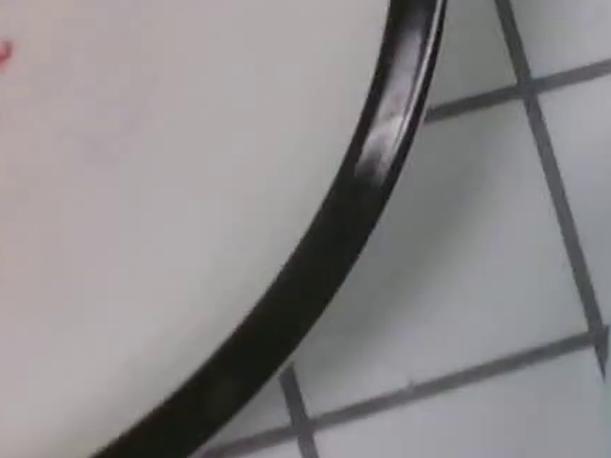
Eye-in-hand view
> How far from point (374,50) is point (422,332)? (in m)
About 0.043 m.
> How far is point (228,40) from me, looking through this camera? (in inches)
The camera is 7.4 in from point (228,40).
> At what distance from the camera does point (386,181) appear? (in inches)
6.8 in or so.
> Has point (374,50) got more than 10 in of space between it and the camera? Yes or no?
no
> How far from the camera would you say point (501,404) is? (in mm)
The depth is 191 mm.
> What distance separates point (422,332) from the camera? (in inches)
7.6 in.
